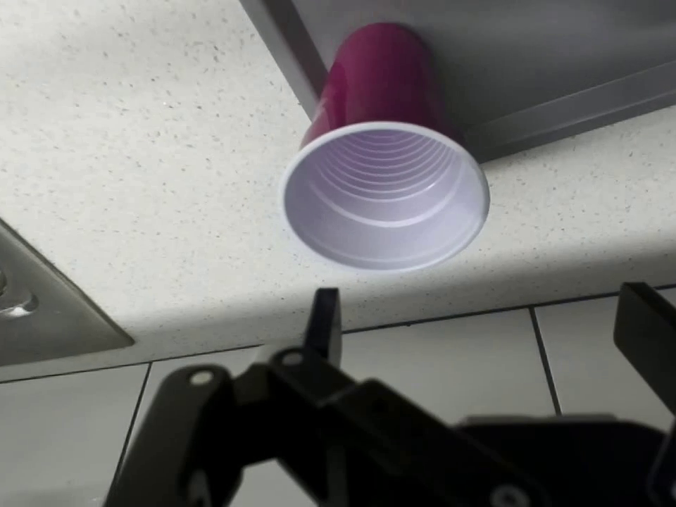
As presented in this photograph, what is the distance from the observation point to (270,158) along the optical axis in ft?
1.196

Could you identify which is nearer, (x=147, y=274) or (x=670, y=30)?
(x=670, y=30)

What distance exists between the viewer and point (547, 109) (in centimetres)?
31.7

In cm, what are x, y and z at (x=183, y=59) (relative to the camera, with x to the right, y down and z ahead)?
(-9.0, -11.4, 31.1)

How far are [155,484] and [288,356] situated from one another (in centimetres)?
4.0

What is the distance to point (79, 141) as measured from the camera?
36.0 centimetres

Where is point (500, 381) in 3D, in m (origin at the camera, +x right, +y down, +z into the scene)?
(0.146, 0.115, 0.451)

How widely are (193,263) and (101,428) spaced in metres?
0.230

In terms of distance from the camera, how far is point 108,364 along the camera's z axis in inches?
23.29

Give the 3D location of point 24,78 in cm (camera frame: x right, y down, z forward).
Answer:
(-18.7, -10.5, 32.5)

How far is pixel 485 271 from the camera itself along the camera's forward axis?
45.0 centimetres

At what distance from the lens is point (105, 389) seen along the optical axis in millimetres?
582

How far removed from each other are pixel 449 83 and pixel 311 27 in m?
0.089

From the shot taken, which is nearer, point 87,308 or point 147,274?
point 147,274

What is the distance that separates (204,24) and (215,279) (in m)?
0.235

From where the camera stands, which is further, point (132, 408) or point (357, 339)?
point (132, 408)

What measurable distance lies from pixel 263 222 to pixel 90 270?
16.9cm

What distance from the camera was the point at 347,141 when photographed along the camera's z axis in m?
0.268

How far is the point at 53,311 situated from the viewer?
1.686 ft

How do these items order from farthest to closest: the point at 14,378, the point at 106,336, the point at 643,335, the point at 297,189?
the point at 14,378 → the point at 106,336 → the point at 297,189 → the point at 643,335

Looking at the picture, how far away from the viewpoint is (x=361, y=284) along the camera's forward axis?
1.541ft

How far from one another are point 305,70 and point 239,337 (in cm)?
32.3

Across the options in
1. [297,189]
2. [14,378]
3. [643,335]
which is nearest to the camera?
[643,335]
